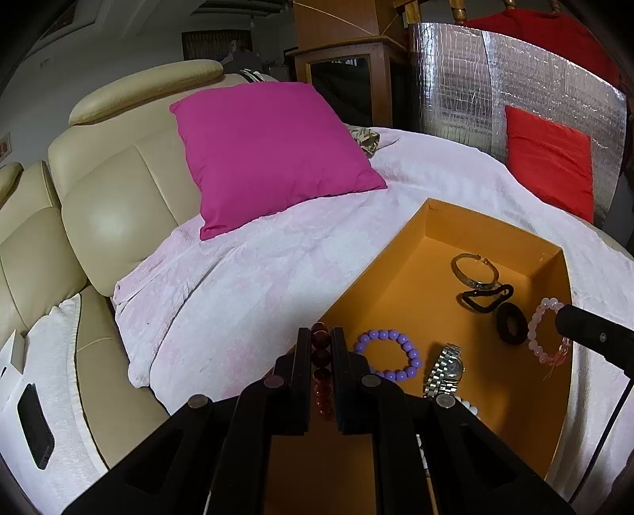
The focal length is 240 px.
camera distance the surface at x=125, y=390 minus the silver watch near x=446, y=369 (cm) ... 6
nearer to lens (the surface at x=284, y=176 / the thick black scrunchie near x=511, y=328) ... thick black scrunchie near x=511, y=328
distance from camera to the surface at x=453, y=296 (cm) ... 23
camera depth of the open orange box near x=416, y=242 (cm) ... 29
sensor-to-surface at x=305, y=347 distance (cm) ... 10
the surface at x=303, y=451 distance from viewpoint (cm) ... 14
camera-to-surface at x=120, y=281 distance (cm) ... 35
